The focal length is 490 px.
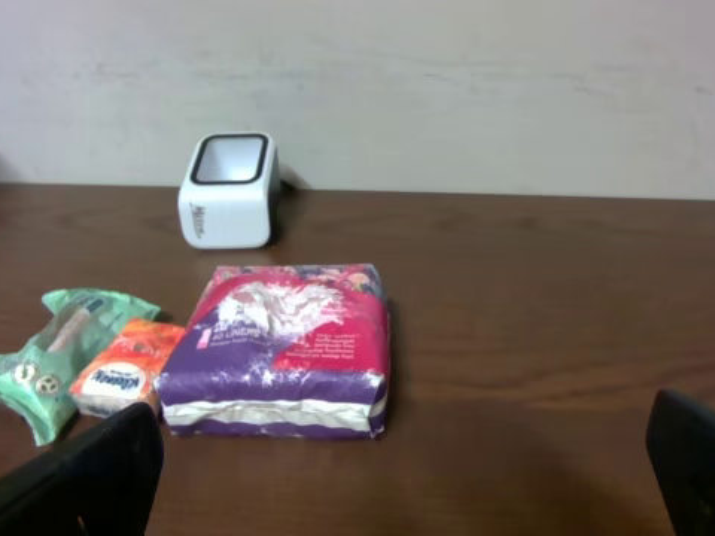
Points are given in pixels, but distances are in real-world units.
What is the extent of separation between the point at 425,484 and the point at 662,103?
482mm

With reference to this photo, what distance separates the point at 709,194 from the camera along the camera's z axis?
1.778 feet

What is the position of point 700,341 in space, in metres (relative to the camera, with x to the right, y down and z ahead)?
(0.261, 0.056, 0.346)

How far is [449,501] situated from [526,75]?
0.439 m

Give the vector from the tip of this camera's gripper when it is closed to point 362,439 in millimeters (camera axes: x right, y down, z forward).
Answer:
(-3, 70, 199)

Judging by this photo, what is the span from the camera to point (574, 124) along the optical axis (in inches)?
20.74

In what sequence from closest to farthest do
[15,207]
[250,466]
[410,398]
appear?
[250,466] < [410,398] < [15,207]

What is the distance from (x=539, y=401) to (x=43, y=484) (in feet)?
0.969

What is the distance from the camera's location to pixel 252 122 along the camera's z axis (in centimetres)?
58.7

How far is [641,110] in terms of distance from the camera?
1.662 ft

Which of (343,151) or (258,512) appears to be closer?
(258,512)

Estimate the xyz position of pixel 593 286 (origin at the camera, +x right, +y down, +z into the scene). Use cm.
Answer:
(21.0, 1.7, 41.3)

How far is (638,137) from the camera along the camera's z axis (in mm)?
522

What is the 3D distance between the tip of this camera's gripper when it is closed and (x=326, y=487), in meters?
0.197

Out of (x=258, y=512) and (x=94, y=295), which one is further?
(x=94, y=295)

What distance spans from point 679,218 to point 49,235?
69.5cm

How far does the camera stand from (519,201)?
1.851 feet

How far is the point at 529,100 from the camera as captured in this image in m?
0.521

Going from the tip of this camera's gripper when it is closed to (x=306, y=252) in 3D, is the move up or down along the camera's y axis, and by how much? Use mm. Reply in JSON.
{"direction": "up", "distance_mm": 50}

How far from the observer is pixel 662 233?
0.485 meters

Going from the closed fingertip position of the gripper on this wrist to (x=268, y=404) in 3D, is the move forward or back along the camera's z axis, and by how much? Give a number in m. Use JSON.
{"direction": "forward", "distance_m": 0.183}

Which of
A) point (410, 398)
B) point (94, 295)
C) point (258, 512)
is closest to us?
point (258, 512)

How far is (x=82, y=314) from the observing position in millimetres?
348

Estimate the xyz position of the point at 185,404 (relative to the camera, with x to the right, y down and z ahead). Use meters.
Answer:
(-0.096, 0.077, 0.280)

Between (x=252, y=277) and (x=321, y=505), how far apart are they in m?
0.155

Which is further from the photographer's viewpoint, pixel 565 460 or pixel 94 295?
pixel 94 295

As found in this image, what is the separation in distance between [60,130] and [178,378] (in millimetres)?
506
